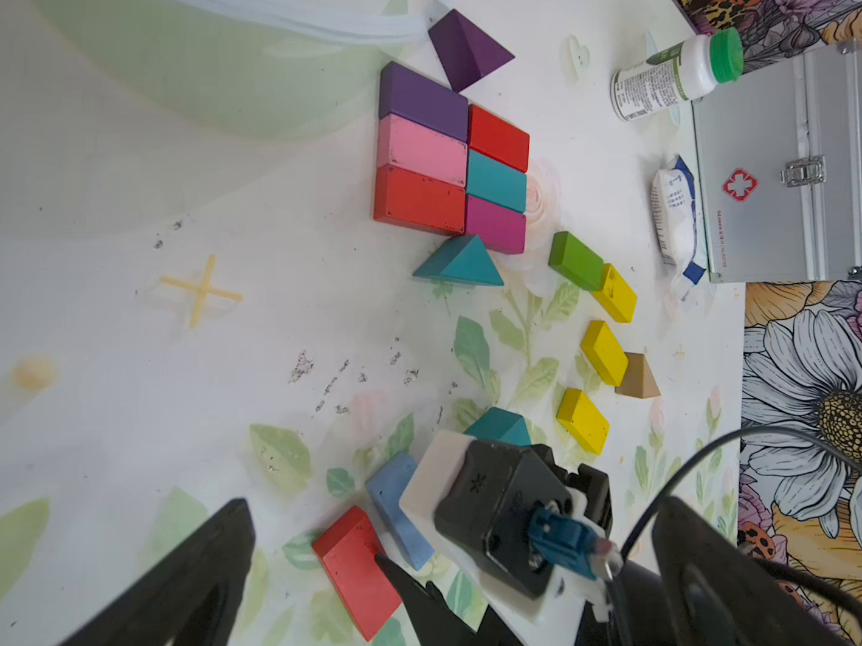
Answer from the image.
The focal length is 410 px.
[INFO] the red rectangle at (416, 201) grip opening (centimetres): 3.2
[INFO] measured depth of the purple rectangle at (412, 97) (centimetres): 25.2
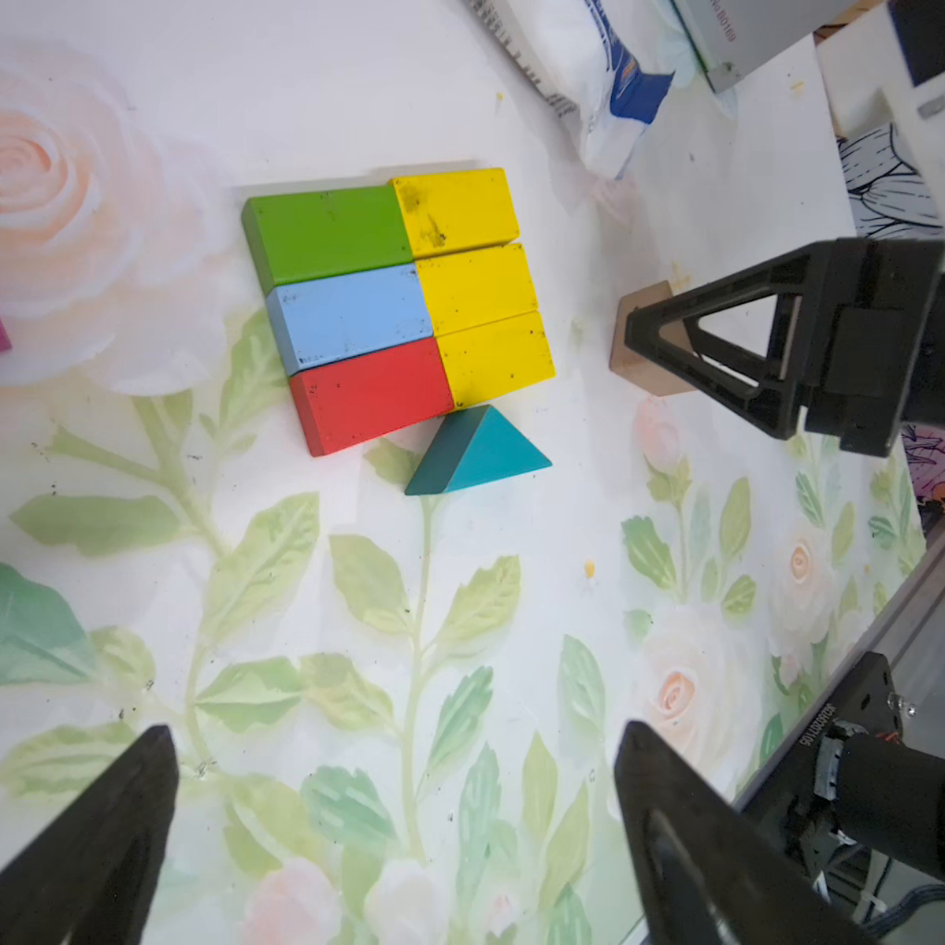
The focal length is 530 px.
[INFO] measured depth of the red block at (380, 391) (centimetres): 20.5
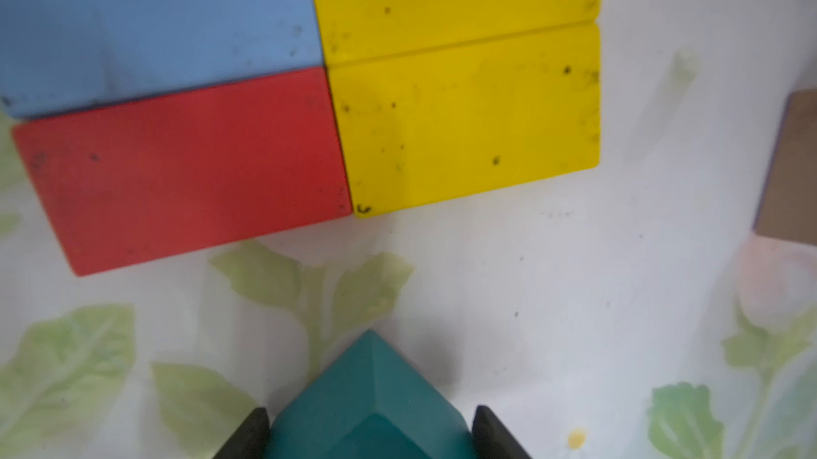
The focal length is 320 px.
[INFO] measured depth of the green block at (369, 451) (centimetres): 6.9
